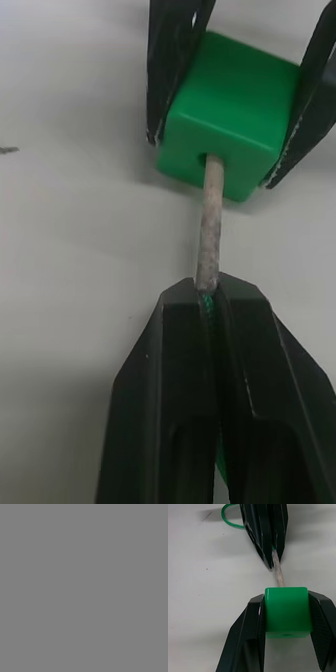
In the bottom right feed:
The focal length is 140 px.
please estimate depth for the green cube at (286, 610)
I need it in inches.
Looks like 3.1 in.
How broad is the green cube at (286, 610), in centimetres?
About 2.5 cm, judging by the image.
